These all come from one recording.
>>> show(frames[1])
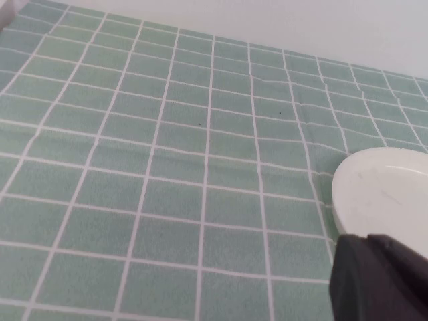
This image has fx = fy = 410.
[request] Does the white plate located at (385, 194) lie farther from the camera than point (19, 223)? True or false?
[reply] True.
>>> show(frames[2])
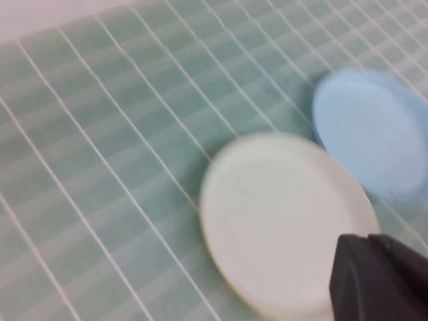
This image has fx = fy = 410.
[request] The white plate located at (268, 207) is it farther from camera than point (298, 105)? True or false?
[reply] False.
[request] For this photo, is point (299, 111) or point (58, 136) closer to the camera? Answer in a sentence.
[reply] Point (58, 136) is closer to the camera.
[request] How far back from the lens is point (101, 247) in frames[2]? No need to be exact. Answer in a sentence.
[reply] That's 41 cm.
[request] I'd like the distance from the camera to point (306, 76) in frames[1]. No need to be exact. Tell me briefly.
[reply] Approximately 68 cm.
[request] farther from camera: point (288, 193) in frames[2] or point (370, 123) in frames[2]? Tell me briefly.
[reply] Farther: point (370, 123) in frames[2]
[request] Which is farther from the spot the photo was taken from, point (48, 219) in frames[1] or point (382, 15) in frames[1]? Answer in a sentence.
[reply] My answer is point (382, 15) in frames[1].
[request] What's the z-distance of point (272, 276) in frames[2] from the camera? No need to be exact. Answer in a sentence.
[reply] It's roughly 43 cm from the lens.
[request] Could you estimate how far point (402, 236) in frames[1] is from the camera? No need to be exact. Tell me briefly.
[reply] Somewhere near 42 cm.
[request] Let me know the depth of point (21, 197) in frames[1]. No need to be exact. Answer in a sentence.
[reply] That's 38 cm.
